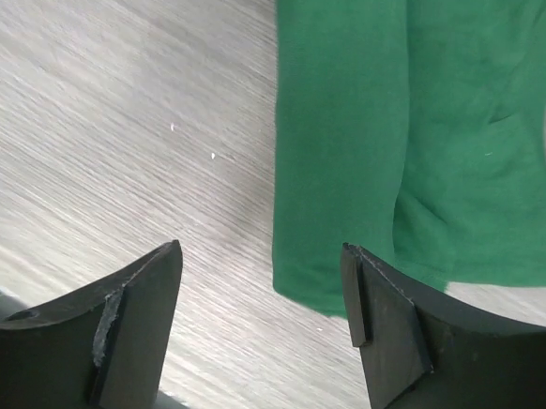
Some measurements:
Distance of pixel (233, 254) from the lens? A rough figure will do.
Its depth is about 26 cm.
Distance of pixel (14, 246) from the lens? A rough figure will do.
Its depth is about 27 cm.
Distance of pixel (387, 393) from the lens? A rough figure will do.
Its depth is about 10 cm.
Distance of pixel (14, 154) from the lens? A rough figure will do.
Its depth is about 26 cm.
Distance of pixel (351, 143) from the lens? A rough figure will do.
Its depth is about 19 cm.
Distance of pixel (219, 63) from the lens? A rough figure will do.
Its depth is about 25 cm.
